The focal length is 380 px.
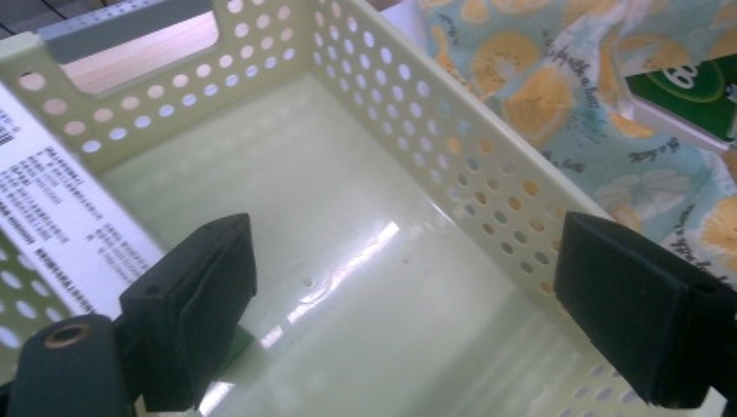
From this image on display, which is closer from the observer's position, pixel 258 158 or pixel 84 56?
pixel 84 56

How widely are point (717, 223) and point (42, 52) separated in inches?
12.09

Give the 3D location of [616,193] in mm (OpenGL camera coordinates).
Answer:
(119, 7, -181)

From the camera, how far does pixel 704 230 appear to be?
0.530 ft

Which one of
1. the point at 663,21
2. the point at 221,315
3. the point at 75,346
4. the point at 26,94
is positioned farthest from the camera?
the point at 663,21

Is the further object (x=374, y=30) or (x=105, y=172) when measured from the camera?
(x=105, y=172)

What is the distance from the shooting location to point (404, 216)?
0.783 ft

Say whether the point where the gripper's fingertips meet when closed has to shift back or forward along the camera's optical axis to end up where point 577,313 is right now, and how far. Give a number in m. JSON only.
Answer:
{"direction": "back", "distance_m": 0.031}

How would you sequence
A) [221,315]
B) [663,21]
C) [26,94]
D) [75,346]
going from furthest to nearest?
[663,21] → [26,94] → [221,315] → [75,346]

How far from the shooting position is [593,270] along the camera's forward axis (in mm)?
79

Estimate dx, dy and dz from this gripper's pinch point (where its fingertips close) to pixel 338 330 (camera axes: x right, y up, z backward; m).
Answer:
(-0.026, -0.059, -0.090)

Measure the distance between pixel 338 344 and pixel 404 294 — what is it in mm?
46

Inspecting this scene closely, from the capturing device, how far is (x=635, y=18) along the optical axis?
208mm

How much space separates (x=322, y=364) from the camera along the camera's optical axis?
0.640ft

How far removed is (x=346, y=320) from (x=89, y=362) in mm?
162

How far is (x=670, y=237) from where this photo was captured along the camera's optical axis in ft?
0.563

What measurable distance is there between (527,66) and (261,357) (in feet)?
0.750

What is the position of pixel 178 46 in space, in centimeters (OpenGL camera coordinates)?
(-14.1, 12.0, -27.7)

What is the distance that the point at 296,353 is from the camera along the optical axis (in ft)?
0.643

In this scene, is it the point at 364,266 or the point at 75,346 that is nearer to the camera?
the point at 75,346

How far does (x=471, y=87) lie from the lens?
10.36 inches

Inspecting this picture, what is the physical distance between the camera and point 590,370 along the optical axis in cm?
20.5

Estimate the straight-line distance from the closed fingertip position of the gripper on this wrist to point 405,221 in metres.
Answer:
0.124

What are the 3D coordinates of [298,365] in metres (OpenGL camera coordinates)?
(-0.036, -0.081, -0.193)

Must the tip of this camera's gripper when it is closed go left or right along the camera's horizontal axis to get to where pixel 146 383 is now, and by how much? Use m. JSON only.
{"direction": "left", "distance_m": 0.047}

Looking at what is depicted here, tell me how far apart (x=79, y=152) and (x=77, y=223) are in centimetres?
11.8

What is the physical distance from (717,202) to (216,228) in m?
0.201
